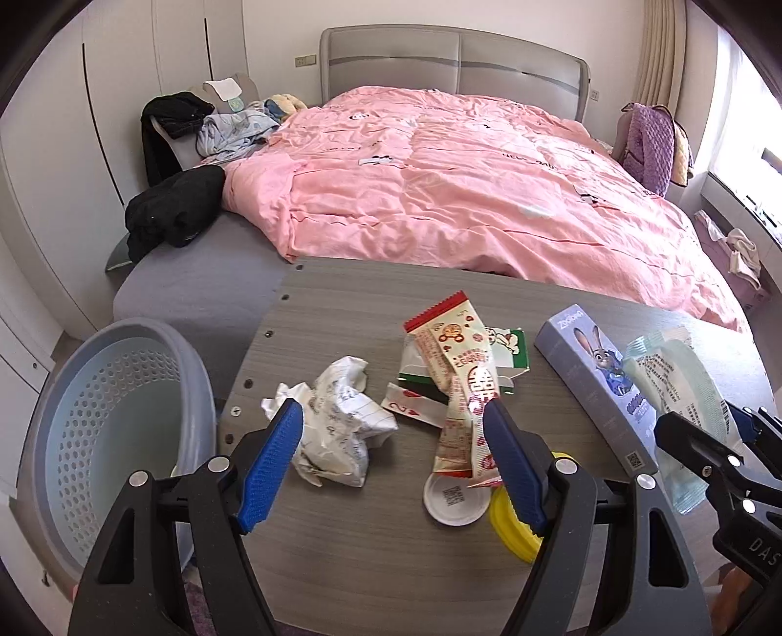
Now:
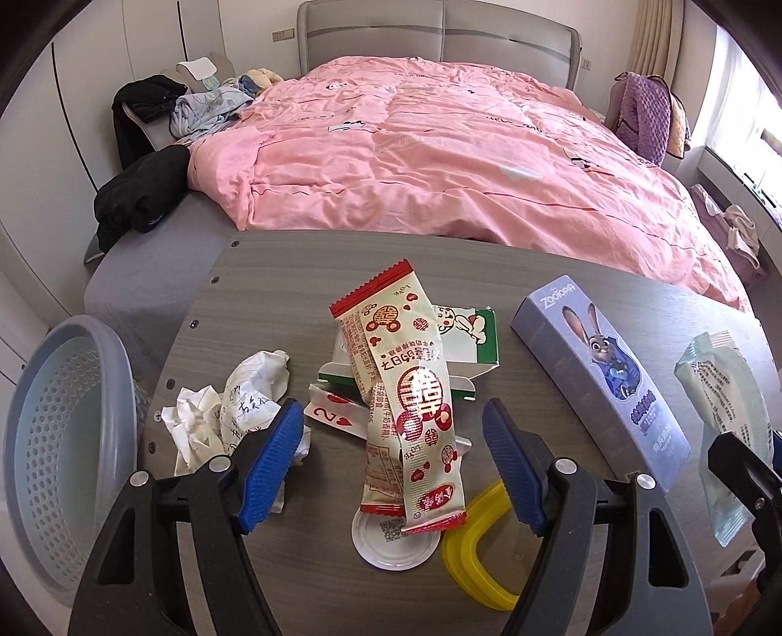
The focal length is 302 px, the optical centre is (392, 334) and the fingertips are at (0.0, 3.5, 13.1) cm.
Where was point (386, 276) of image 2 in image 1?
[447, 302]
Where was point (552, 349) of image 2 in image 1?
[566, 359]
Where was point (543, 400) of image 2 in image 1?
[558, 400]
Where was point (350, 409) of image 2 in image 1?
[418, 403]
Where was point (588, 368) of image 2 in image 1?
[593, 373]
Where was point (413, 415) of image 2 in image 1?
[478, 398]
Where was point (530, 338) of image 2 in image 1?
[549, 352]
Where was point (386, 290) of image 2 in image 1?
[450, 312]
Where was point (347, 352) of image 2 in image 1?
[422, 358]
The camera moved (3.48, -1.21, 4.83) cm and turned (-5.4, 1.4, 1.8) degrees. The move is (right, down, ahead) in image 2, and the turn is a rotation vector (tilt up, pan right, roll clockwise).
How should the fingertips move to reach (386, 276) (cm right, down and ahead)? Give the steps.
Same point in image 1: (447, 302)
Lens distortion: small
With the camera's turn undone = (447, 302) rotated by (5.4, -1.4, -1.8) degrees = (439, 271)
Parallax in x = 439 - 386 = 53 px
Pixels from centre = 439 - 392 = 47 px
Depth = (focal length · move right - pixels from centre · move ahead) / parallax = (302 · 3.48 - 47 · 4.83) / 53 = (1050.96 - 227.01) / 53 = 823.95 / 53 = 15.5 cm
Right of the camera = (x - centre x) · depth / focal length = (386 - 392) · 15.5 / 302 = -0.3 cm
Down from the camera = (y - centre y) · depth / focal length = (276 - 334) · 15.5 / 302 = -3.0 cm
Offset = (right, down, depth) - fingertips = (-0.3, -3.0, 15.5) - (0.0, 3.5, 13.1) = (-0.3, -6.5, 2.4) cm
Is that point where the fingertips would close? no
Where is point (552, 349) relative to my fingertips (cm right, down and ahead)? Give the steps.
Same point in image 1: (566, 359)
Lens distortion: too large to triangulate
Depth by eye ≈ 15.6 cm
Right of the camera ≈ 9.2 cm
Down from the camera ≈ 0.9 cm
Offset = (right, down, depth) - fingertips = (9.2, 0.9, 15.6) - (0.0, 3.5, 13.1) = (9.2, -2.6, 2.5) cm
Is that point where the fingertips would close? no
